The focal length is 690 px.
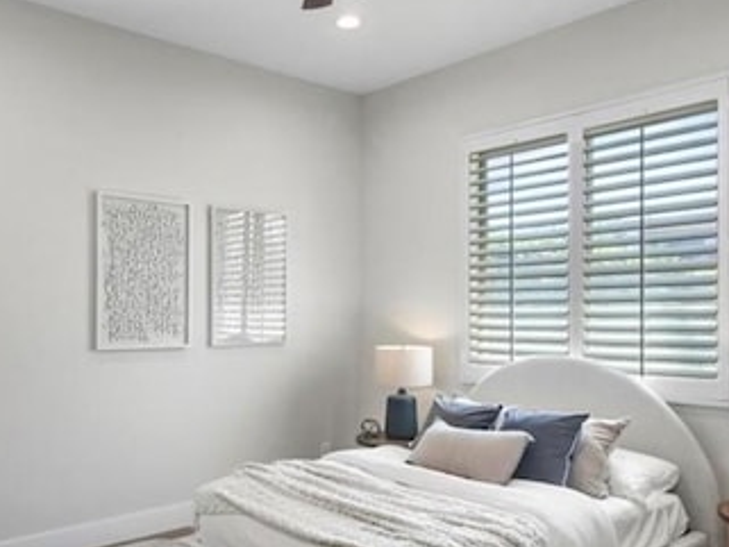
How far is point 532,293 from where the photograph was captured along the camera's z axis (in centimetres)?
437

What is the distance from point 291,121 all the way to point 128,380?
2.22m

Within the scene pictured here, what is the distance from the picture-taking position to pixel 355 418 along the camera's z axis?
17.4 feet

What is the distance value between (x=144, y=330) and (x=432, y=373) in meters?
1.97

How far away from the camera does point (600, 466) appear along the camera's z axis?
10.6ft

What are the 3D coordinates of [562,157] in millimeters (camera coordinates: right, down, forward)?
(1156, -669, 4316)

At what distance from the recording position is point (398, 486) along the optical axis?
300 cm

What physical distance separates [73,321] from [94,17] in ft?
5.75

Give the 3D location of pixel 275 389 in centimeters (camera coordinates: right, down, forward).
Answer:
(-64, 84, 481)

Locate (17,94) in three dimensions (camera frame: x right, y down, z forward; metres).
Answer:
(-1.88, -0.96, 3.65)

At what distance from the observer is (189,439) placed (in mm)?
4285

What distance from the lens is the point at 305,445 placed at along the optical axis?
495 centimetres

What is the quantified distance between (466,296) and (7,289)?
283cm

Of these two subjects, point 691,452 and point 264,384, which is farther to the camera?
point 264,384

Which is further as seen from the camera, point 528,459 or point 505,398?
point 505,398

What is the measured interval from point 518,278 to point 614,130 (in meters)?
0.99

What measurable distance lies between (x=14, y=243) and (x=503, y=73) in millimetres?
3145

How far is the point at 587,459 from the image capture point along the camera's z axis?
325cm

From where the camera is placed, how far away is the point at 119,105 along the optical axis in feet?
13.4

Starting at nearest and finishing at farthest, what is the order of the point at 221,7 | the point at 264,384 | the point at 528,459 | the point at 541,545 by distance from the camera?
the point at 541,545
the point at 528,459
the point at 221,7
the point at 264,384

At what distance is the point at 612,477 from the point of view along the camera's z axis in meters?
3.27

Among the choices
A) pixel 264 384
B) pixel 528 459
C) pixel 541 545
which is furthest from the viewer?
pixel 264 384

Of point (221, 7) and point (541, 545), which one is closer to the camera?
point (541, 545)
